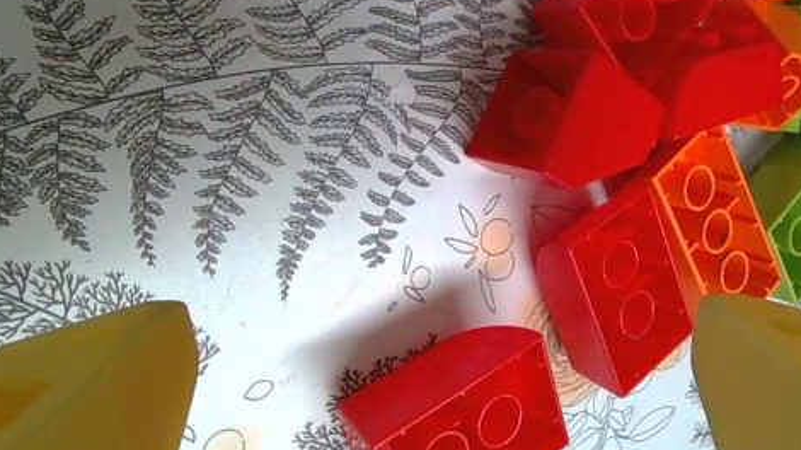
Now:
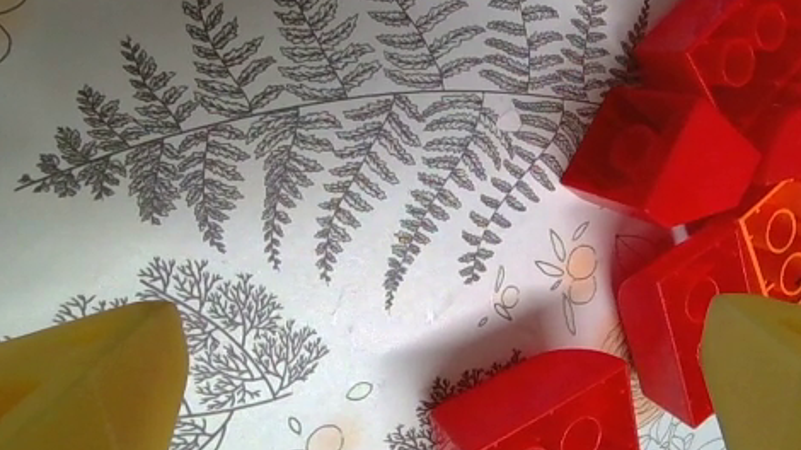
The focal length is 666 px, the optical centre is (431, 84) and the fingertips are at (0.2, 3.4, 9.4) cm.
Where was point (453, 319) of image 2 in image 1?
[358, 306]
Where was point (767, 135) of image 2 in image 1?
[671, 87]
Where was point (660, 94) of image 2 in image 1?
[556, 52]
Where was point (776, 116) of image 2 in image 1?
[679, 68]
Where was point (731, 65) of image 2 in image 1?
[631, 19]
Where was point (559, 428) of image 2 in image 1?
[475, 410]
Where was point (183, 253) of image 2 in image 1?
[40, 254]
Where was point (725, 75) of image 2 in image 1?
[625, 30]
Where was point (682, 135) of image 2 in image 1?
[577, 91]
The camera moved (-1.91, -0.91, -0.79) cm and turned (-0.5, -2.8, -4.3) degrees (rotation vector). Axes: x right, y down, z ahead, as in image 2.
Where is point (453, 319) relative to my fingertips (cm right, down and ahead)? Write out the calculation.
Match in image 1: (358, 306)
Lens distortion: small
Without the rotation = (358, 306) rotated by (0.5, 2.8, 4.3) degrees = (375, 294)
Shift in x = 375 − 453 = -78 px
Pixels from centre = 375 − 431 = -56 px
Depth = (focal length × move right − pixels from centre × move ahead) ÷ shift = (666 × (-1.91) − (-56) × (-0.79)) ÷ (-78) = (-1272.06 − 44.24) ÷ (-78) = -1316.3 ÷ (-78) = 16.9 cm
Right of the camera = (x − centre x) × depth ÷ focal length = (453 − 431) × 16.9 ÷ 666 = 0.6 cm
Down from the camera = (y − centre y) × depth ÷ focal length = (319 − 84) × 16.9 ÷ 666 = 6.0 cm
Offset = (right, down, depth) − fingertips = (0.6, 6.0, 16.9) − (0.2, 3.4, 9.4) = (0.4, 2.6, 7.5) cm
Between the fingers? no
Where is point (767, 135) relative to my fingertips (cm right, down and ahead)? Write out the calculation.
Match in image 1: (671, 87)
Lens distortion: small
Without the rotation = (671, 87) rotated by (0.5, 2.8, 4.3) degrees = (708, 101)
Shift in x = 708 − 767 = -59 px
Pixels from centre = 708 − 431 = 277 px
Depth = (focal length × move right − pixels from centre × move ahead) ÷ shift = (666 × (-1.91) − 277 × (-0.79)) ÷ (-59) = (-1272.06 − (-218.83)) ÷ (-59) = -1053.23 ÷ (-59) = 17.9 cm
Right of the camera = (x − centre x) × depth ÷ focal length = (767 − 431) × 17.9 ÷ 666 = 9.0 cm
Down from the camera = (y − centre y) × depth ÷ focal length = (135 − 84) × 17.9 ÷ 666 = 1.4 cm
Offset = (right, down, depth) − fingertips = (9.0, 1.4, 17.9) − (0.2, 3.4, 9.4) = (8.8, -2.0, 8.5) cm
Between the fingers? no
